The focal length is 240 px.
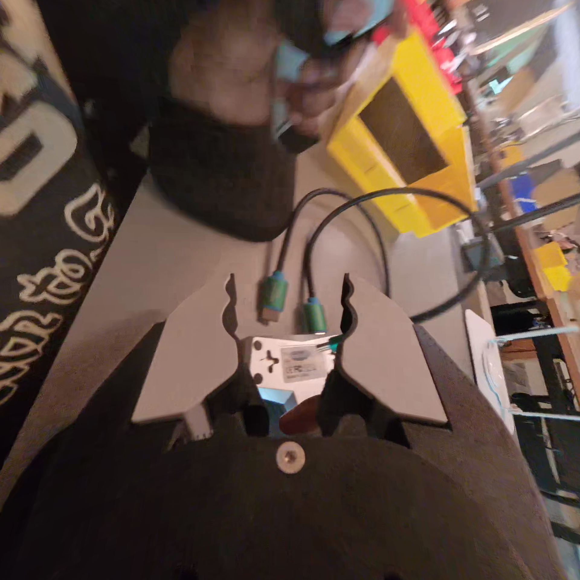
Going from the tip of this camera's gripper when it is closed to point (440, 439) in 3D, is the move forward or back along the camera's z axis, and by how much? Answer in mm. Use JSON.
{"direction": "back", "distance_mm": 88}

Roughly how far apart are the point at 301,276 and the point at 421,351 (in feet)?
0.55

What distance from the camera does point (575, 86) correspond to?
0.53 metres

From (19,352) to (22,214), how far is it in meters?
0.07

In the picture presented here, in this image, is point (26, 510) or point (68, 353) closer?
point (26, 510)

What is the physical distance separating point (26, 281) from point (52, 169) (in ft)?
0.20

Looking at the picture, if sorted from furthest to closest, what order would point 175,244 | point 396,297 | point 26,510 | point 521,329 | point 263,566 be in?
point 521,329
point 396,297
point 175,244
point 26,510
point 263,566

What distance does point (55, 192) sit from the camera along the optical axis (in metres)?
0.13

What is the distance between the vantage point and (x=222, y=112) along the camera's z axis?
0.17 m

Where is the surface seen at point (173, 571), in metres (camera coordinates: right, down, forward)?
(-0.018, 0.043, 0.037)

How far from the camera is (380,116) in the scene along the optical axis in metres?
0.39

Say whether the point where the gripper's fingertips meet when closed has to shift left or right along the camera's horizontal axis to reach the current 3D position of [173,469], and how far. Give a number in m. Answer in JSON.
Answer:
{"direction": "left", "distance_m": 0.023}

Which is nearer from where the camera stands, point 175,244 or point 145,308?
point 145,308

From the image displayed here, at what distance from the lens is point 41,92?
4.89 inches

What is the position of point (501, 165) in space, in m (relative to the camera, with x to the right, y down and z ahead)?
(1.768, -1.042, 2.030)

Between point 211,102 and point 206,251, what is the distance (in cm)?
10.2

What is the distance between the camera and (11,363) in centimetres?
11.8

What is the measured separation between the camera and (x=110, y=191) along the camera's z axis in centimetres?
15.3

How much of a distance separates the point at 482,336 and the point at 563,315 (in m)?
1.39

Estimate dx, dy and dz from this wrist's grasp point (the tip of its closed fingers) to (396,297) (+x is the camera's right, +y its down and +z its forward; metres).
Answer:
(0.150, 0.019, 0.199)

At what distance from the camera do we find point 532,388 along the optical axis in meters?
3.36

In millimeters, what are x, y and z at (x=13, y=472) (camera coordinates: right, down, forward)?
(-118, 78, 104)

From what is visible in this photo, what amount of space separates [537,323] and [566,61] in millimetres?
1890

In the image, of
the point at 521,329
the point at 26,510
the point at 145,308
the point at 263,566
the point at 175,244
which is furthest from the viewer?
the point at 521,329

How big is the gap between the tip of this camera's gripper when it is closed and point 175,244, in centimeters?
8.8

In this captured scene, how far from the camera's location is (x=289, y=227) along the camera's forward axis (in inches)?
9.18

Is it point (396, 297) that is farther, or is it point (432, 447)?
point (396, 297)
